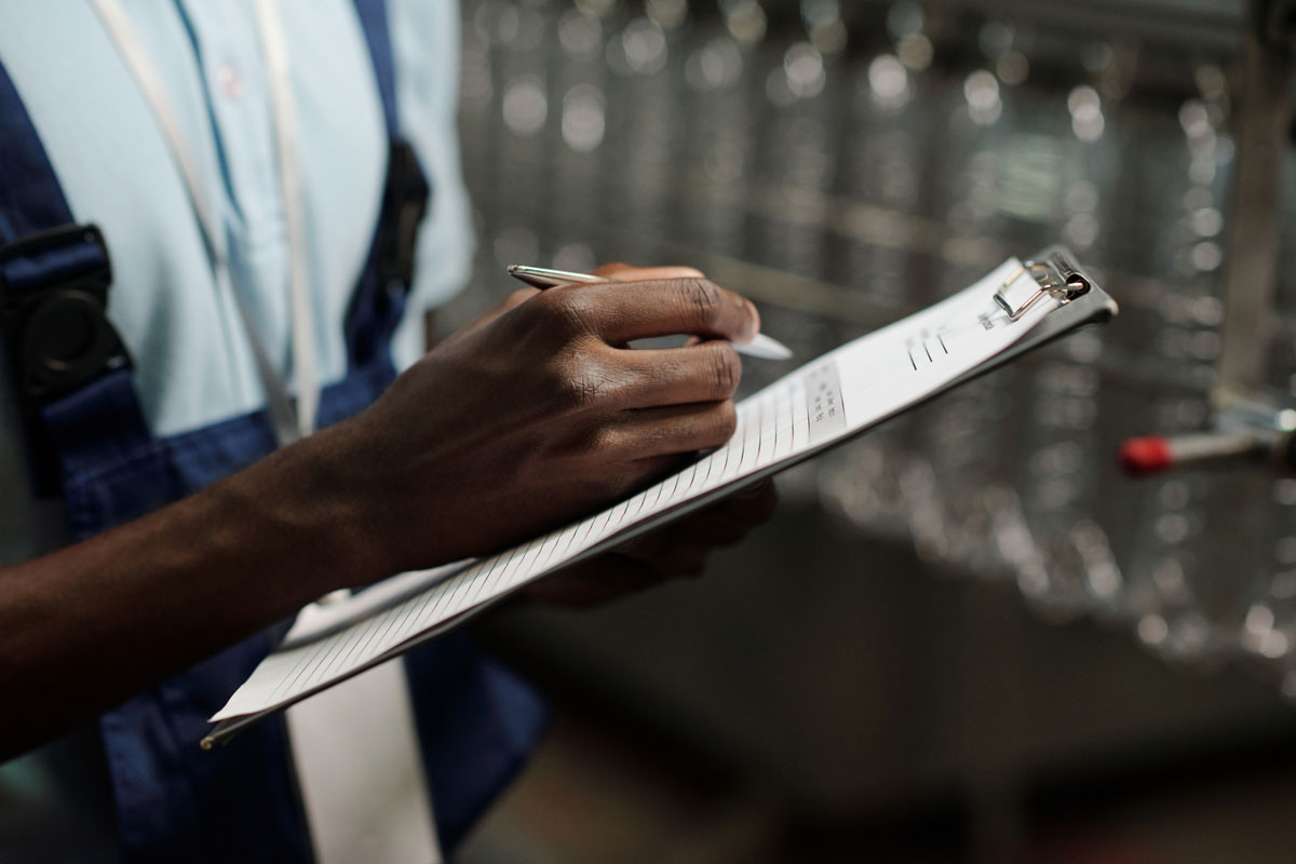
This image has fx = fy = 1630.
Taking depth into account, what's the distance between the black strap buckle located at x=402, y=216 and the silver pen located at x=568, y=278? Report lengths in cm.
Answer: 18.0 centimetres
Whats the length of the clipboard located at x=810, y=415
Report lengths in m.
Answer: 0.313 metres
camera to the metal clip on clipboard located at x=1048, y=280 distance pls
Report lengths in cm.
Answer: 50.9 centimetres
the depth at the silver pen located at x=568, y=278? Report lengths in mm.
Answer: 533 millimetres
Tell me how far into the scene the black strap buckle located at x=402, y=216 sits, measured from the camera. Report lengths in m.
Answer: 0.691 metres
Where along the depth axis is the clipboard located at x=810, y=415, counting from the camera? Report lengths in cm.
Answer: 52.8 centimetres
